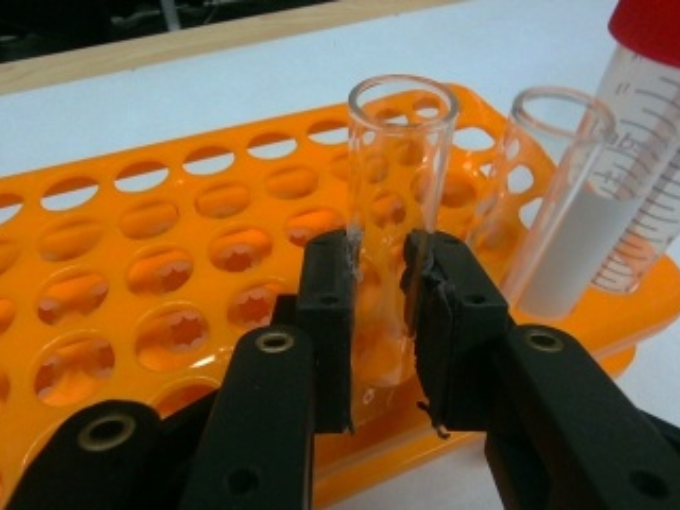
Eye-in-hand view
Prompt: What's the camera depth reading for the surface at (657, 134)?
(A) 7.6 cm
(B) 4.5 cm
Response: (A)

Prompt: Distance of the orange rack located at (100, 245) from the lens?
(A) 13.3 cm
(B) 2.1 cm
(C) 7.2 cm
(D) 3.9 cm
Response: (A)

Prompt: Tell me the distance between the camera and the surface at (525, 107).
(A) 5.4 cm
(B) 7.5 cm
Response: (B)

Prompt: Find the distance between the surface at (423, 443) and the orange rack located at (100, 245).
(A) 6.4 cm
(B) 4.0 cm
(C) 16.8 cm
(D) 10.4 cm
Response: (D)

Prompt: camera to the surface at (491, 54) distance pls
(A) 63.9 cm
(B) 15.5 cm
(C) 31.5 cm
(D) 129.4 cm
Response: (C)

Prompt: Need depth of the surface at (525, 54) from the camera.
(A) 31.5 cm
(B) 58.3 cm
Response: (A)

